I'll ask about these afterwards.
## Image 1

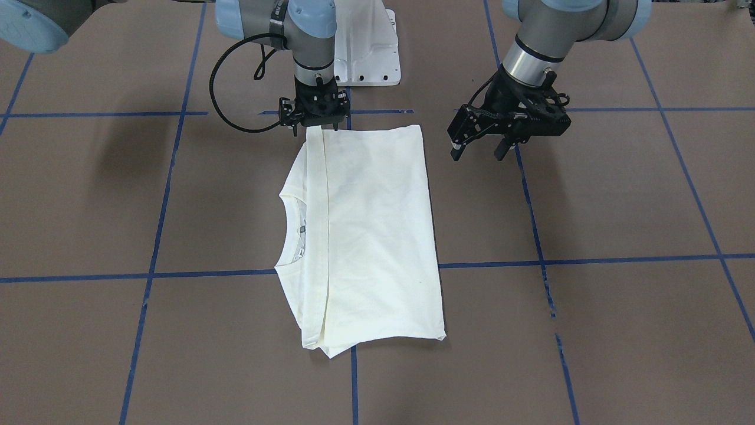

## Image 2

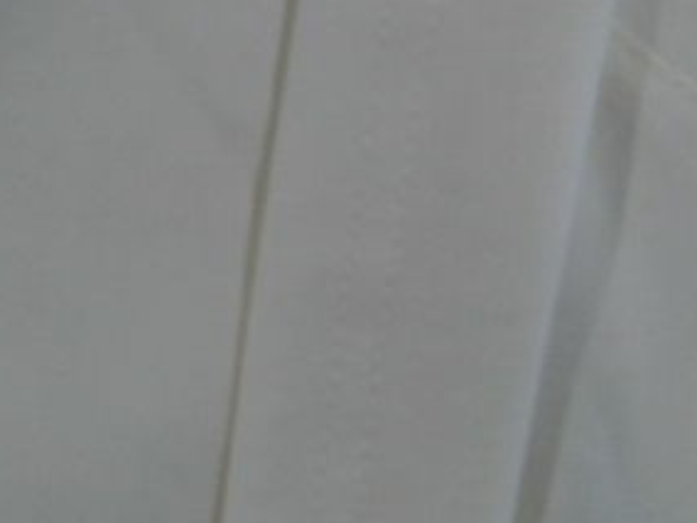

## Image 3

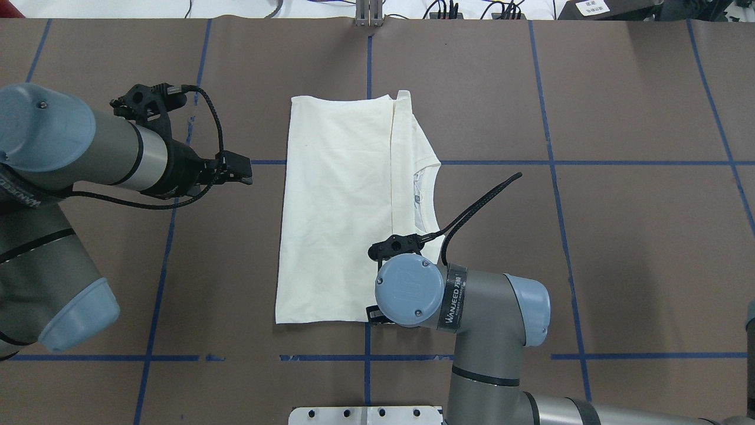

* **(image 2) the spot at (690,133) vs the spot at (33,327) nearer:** spot at (33,327)
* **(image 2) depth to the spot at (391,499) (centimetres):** 16
